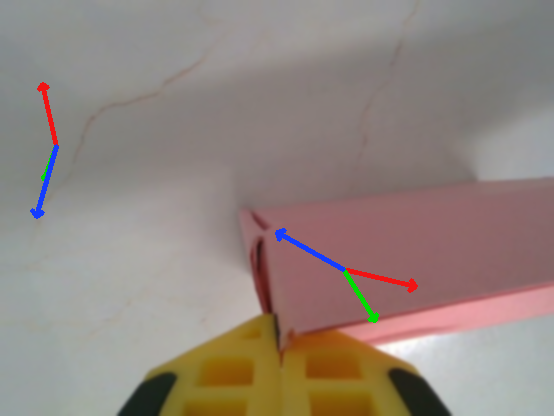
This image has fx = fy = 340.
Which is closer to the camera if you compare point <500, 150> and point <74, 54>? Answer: point <74, 54>
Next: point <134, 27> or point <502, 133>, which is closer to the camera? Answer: point <134, 27>
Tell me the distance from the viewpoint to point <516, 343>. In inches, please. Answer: around 8.8 inches
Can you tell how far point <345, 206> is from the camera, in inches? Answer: around 7.8 inches
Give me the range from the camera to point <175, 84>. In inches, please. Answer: around 7.6 inches
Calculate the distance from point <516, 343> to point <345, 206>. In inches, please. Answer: around 6.0 inches
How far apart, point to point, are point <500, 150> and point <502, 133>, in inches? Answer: around 0.4 inches
